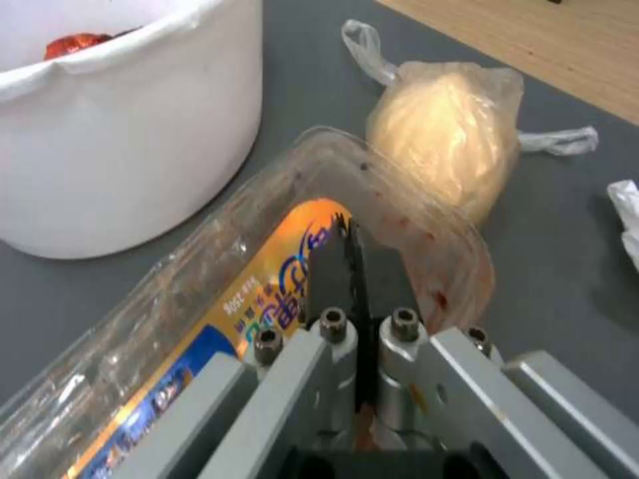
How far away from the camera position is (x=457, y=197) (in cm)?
16.3

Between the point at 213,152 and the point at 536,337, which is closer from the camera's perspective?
the point at 536,337

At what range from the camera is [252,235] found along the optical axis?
15.4 cm

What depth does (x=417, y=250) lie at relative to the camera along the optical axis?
0.508ft

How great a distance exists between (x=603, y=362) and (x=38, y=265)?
30.7cm

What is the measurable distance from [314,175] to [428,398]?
11.1cm

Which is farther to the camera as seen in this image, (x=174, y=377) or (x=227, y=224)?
(x=227, y=224)

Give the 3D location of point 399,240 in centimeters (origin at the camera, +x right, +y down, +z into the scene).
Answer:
(3.8, 0.0, 15.6)

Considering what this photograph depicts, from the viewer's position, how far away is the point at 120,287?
18.4 cm

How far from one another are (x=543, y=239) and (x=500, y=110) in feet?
0.209

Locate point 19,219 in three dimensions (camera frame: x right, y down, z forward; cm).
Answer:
(-14.0, -0.7, 14.9)

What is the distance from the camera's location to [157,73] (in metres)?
0.136

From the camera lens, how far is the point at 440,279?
0.152 m

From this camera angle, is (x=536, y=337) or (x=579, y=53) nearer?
(x=536, y=337)

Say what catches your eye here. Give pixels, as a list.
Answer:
- crumpled tissue (626,212)

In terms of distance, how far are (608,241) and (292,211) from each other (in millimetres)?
178

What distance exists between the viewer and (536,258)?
0.179 meters

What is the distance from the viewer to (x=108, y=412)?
118 mm
